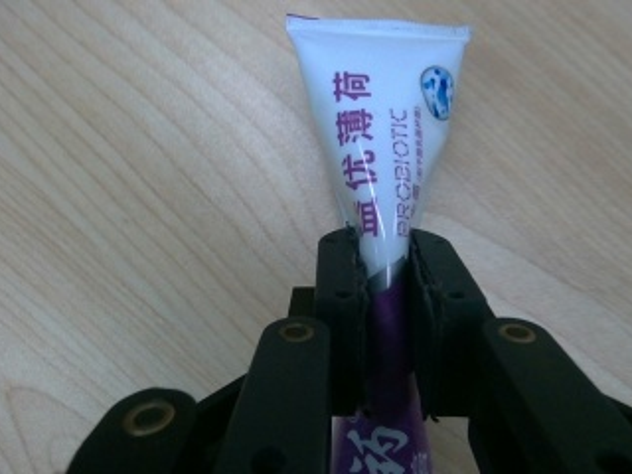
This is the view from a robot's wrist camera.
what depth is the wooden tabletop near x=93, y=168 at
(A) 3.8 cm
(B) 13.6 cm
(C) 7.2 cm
B
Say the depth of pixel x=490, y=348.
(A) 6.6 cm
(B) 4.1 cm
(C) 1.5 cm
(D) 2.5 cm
A
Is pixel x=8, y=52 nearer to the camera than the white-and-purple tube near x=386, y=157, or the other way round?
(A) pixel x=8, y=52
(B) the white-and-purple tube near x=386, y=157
B
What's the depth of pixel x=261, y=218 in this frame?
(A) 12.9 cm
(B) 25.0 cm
A
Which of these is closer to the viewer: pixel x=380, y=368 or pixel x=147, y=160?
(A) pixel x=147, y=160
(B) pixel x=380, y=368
B
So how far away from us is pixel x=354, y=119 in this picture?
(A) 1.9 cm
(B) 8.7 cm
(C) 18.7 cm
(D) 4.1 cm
B
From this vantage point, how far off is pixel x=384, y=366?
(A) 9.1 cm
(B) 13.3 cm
A
